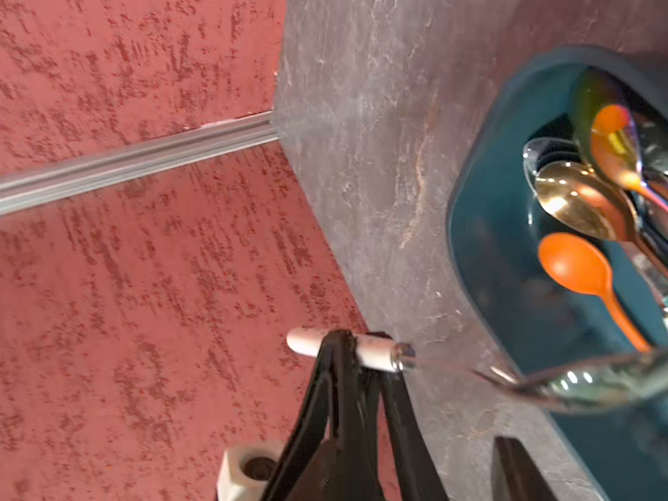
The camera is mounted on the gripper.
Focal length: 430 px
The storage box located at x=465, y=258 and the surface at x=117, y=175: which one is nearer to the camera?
the storage box located at x=465, y=258
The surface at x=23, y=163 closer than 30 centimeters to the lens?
no
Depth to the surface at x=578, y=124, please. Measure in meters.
0.185 meters
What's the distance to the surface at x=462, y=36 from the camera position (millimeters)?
273 millimeters
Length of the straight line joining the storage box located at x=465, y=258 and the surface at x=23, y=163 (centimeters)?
61.1 centimeters
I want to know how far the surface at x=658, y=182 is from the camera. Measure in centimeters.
15.4 centimeters
